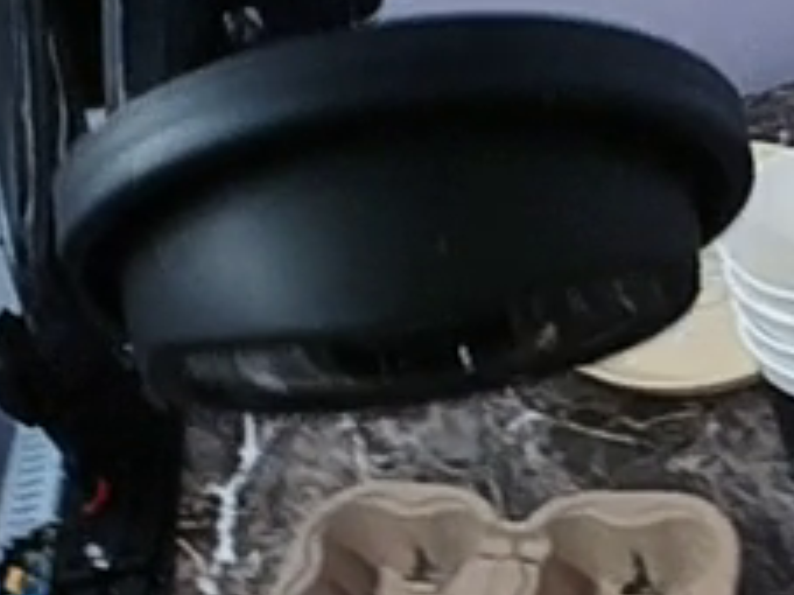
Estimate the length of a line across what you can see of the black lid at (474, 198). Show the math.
Physical size: about 7.7 cm
Edge pixels: (66, 275), (747, 147)
Size in the image = sqrt((747 - 66)^2 + (275 - 147)^2) = 693 px
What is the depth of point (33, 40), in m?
0.14
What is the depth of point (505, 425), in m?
0.64
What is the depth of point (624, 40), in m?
0.12
